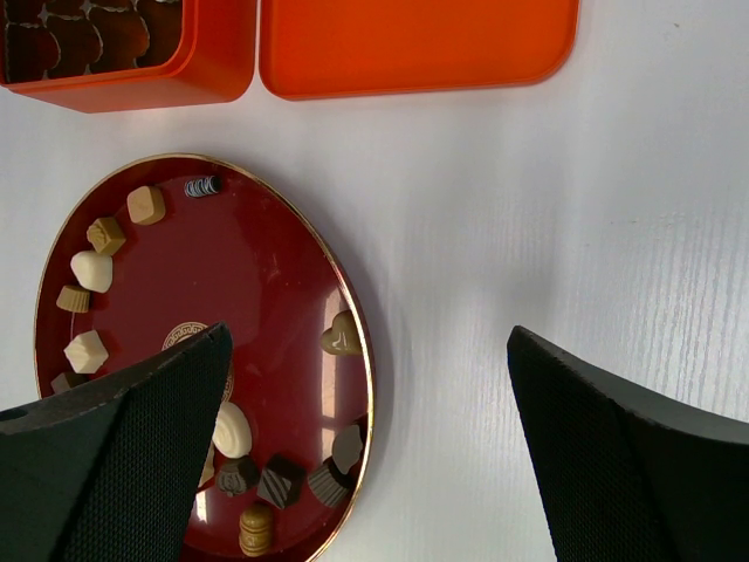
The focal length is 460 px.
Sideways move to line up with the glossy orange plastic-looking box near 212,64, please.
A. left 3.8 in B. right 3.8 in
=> A
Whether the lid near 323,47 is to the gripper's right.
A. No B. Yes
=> A
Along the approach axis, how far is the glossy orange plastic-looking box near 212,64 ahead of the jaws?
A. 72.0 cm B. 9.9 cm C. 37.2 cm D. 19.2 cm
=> D
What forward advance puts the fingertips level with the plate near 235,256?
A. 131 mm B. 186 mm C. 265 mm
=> A
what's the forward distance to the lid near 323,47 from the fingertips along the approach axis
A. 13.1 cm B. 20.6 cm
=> B
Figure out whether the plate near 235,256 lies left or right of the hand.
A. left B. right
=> A
